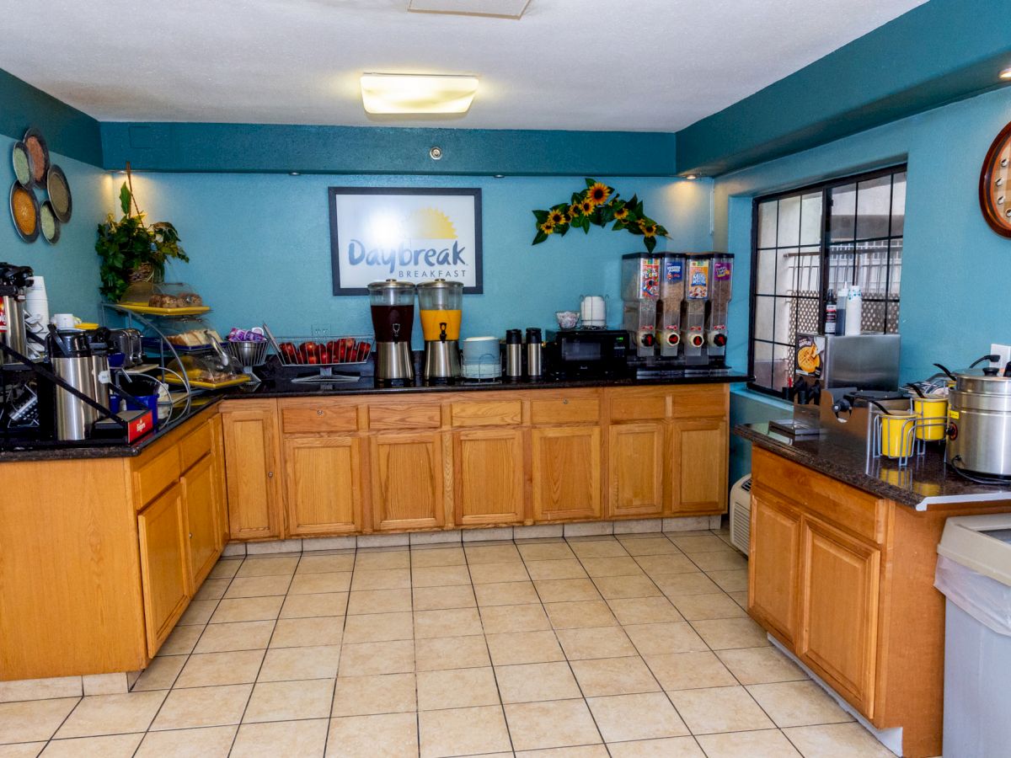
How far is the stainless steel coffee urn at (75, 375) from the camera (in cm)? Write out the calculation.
Endpoints: (68, 329), (79, 441)
Real size ≈ 39.0 cm
Size in the image = √((79 - 68)² + (441 - 329)²) = 113 px
Focal length ≈ 750 px
Depth = focal length × real size / size in the image = 750 × 39.0 / 113 = 258.8 cm
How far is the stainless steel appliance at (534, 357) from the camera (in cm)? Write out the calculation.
Endpoints: (533, 327), (535, 380)
Real size ≈ 30.5 cm
Size in the image = √((535 - 533)² + (380 - 327)²) = 53 px
Depth = focal length × real size / size in the image = 750 × 30.5 / 53 = 431.6 cm
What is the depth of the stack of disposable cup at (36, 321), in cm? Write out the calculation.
Endpoints: (33, 275), (41, 357)
Real size ≈ 33.0 cm
Size in the image = √((41 - 33)² + (357 - 275)²) = 82 px
Depth = focal length × real size / size in the image = 750 × 33.0 / 82 = 301.8 cm
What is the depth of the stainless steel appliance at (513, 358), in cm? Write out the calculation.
Endpoints: (513, 328), (514, 381)
Real size ≈ 30.3 cm
Size in the image = √((514 - 513)² + (381 - 328)²) = 53 px
Depth = focal length × real size / size in the image = 750 × 30.3 / 53 = 428.8 cm
